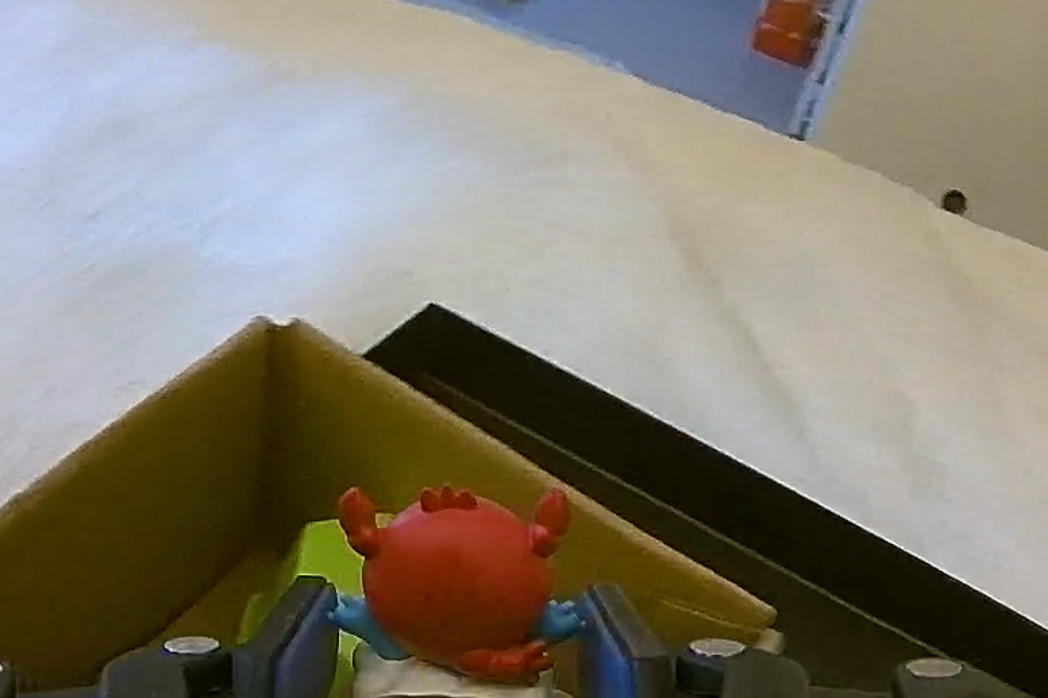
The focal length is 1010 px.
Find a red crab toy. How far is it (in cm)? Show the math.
Location: (455, 581)
Endpoints: (457, 671), (462, 491)
Size in pixels = sqrt((462 - 457)^2 + (671 - 491)^2) = 180 px
Real size: about 2.4 cm
Depth = focal length * real size / size in pixels = 1010 * 2.4 / 180 = 13.5 cm
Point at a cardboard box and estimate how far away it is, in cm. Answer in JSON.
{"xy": [147, 539], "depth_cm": 25.0}
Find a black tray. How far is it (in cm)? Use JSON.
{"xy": [860, 605], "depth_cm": 33.5}
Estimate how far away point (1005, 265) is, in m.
0.594
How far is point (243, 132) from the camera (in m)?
0.538
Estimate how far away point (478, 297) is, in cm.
45.8
